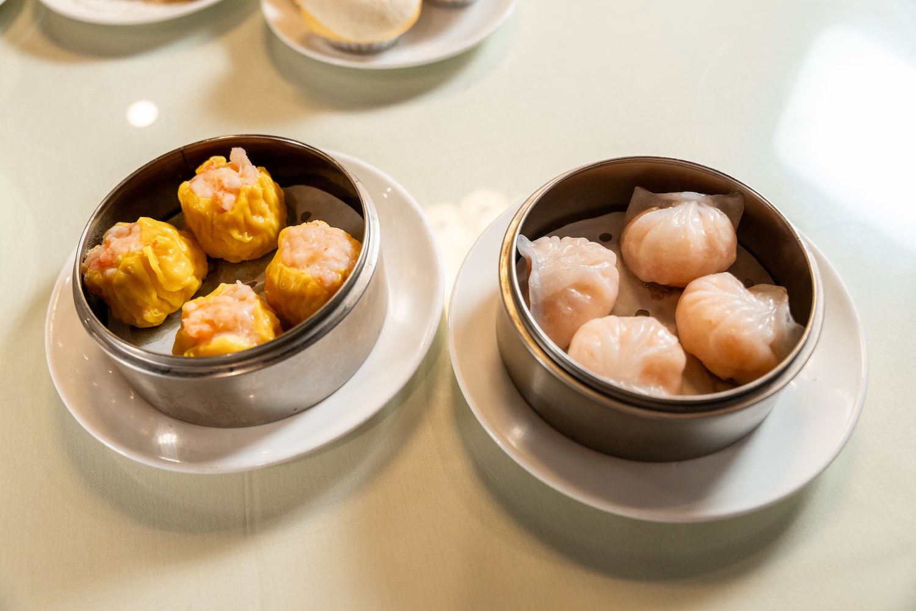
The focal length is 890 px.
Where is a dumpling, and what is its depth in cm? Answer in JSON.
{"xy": [736, 326], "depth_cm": 40.2}
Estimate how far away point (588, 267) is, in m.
0.434
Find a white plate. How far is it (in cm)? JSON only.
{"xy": [683, 481], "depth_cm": 39.5}
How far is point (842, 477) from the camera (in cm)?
42.5
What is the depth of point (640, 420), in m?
0.373
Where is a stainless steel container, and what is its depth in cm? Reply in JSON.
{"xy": [617, 404], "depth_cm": 37.1}
